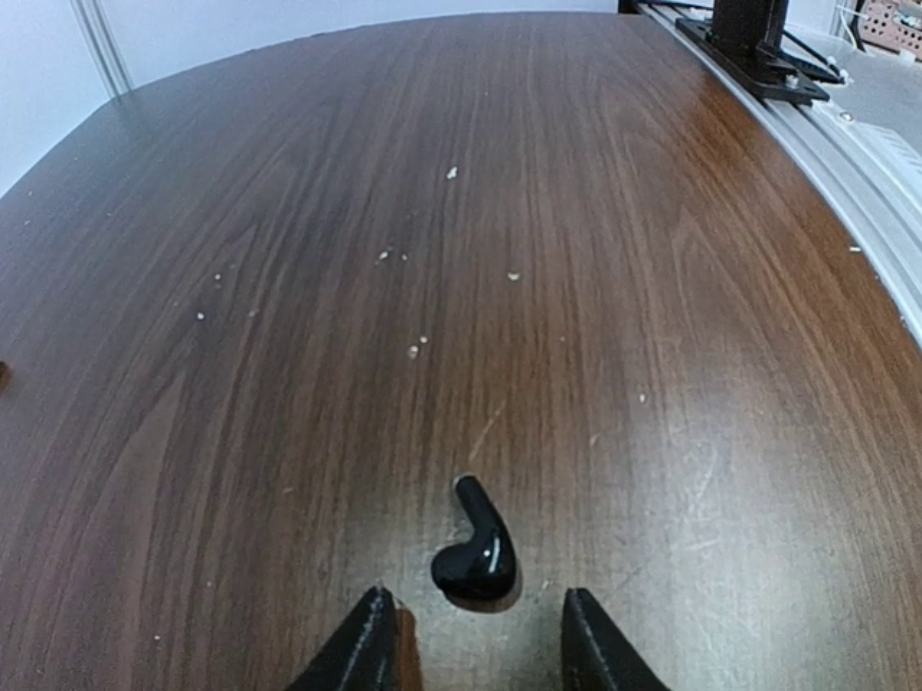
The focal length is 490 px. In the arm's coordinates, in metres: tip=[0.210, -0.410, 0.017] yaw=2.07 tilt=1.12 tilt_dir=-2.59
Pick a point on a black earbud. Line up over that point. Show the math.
Black earbud: at (476, 554)
Spot straight below the gripper: (481, 616)
Error right in the image ≈ -0.001 m
Error up in the image ≈ 0.013 m
Image right, in the arm's axes = (cos(yaw), sin(yaw)) = (cos(2.07), sin(2.07)) = (-0.479, 0.878)
Image up, in the arm's axes = (-sin(yaw), cos(yaw)) = (-0.878, -0.479)
Move = error right × image right + error up × image up = -0.001 × (-0.479, 0.878) + 0.013 × (-0.878, -0.479) = (-0.011, -0.007) m
Target = tip + move = (0.210, -0.410) + (-0.011, -0.007) = (0.199, -0.417) m
Distance to move = √((-0.011)² + (-0.007)²) = 0.013 m
Lined up before the move (within 0.02 m)? 0.013 < 0.02, so yes
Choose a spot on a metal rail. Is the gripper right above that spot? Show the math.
Metal rail: at (831, 144)
Spot straight below the gripper: (481, 616)
Error right in the image ≈ 0.216 m
Error up in the image ≈ 0.225 m
Image right, in the arm's axes = (cos(yaw), sin(yaw)) = (cos(2.07), sin(2.07)) = (-0.479, 0.878)
Image up, in the arm's axes = (-sin(yaw), cos(yaw)) = (-0.878, -0.479)
Move = error right × image right + error up × image up = 0.216 × (-0.479, 0.878) + 0.225 × (-0.878, -0.479) = (-0.301, 0.082) m
Target = tip + move = (0.210, -0.410) + (-0.301, 0.082) = (-0.091, -0.328) m
Distance to move = √((-0.301)² + 0.082²) = 0.312 m
Lined up (within 0.02 m)? 0.312 ≥ 0.02, so no
